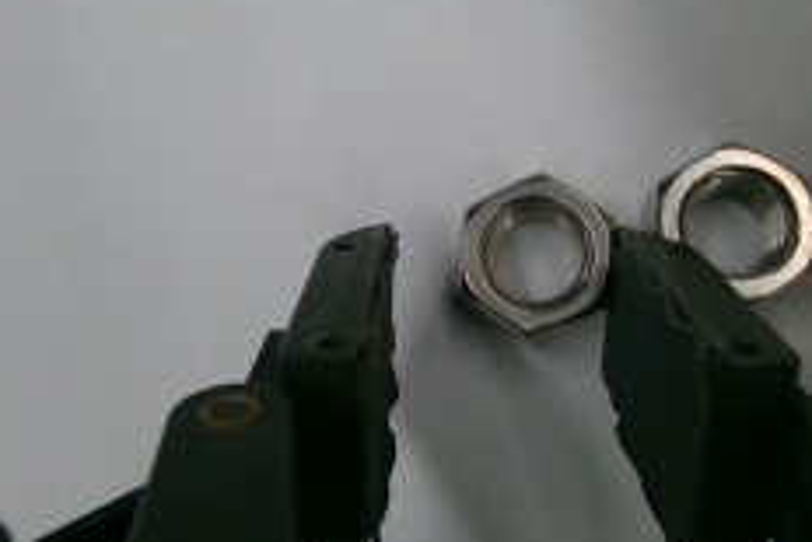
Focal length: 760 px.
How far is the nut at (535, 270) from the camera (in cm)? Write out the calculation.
Real size ≈ 2.2 cm
Edges: (535, 176), (535, 333)
Apparent size = 333 − 176 = 157 px
Distance from the camera = focal length × real size / apparent size = 760 × 2.2 / 157 = 10.6 cm
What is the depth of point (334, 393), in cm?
7.0
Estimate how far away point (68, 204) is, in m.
0.12
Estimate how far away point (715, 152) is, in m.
0.11
